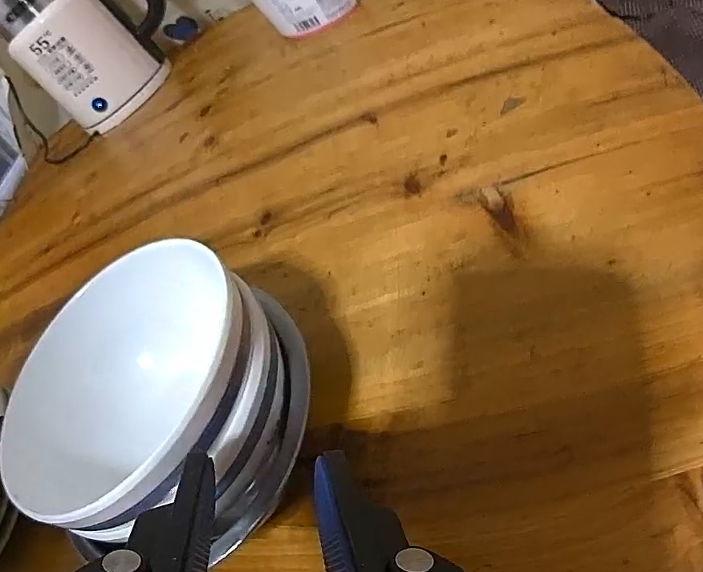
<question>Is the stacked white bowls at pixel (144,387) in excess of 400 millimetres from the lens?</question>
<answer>no</answer>
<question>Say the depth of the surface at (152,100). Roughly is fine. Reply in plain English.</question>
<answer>The depth of the surface at (152,100) is 53 centimetres.</answer>
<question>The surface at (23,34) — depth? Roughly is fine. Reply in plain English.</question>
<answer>The estimated depth of the surface at (23,34) from the camera is 43 centimetres.</answer>
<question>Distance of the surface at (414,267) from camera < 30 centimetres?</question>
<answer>yes</answer>
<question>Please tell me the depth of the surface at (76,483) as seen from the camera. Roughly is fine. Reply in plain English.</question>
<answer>The surface at (76,483) lies at roughly 15 centimetres from the camera.</answer>
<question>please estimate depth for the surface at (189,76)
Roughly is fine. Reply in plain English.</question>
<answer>The estimated depth of the surface at (189,76) from the camera is 52 centimetres.</answer>
